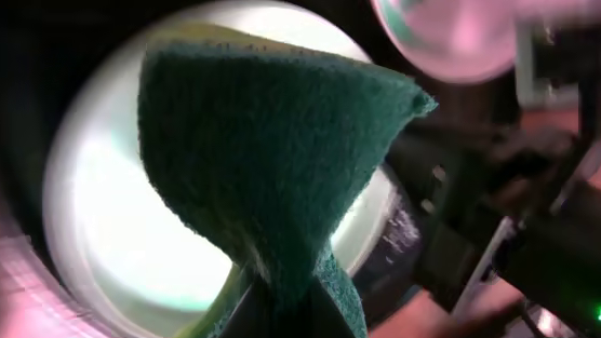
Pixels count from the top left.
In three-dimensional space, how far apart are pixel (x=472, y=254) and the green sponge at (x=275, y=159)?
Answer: 0.107m
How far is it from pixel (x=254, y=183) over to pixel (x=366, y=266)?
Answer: 0.216m
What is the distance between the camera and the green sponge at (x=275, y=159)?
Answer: 0.083m
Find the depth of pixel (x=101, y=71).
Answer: 0.144m
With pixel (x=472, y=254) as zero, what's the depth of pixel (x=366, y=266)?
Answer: 0.128m
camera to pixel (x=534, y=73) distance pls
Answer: 0.124m
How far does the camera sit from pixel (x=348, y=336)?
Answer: 0.062m
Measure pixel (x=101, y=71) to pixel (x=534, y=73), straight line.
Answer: 0.166m
